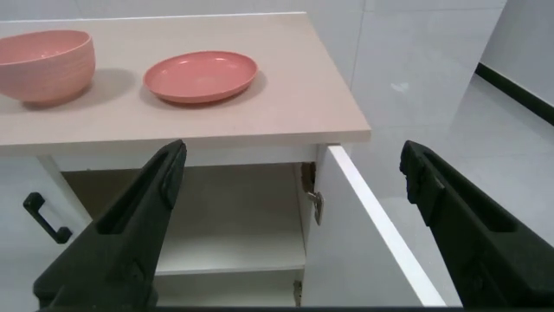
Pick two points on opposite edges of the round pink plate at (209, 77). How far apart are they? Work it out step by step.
Actual size ~ 16.4 cm
Endpoints: (144, 77), (254, 77)
Size in pixels = 254 - 144 = 110 px
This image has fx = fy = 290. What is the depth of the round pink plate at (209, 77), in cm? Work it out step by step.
Depth = focal length * actual size / size in pixels = 290 * 16.4 / 110 = 43.2 cm
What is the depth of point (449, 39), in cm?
86.1
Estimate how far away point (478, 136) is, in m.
1.419
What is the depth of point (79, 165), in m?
0.361
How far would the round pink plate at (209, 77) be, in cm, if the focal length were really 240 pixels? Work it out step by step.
Depth = focal length * actual size / size in pixels = 240 * 16.4 / 110 = 35.8 cm
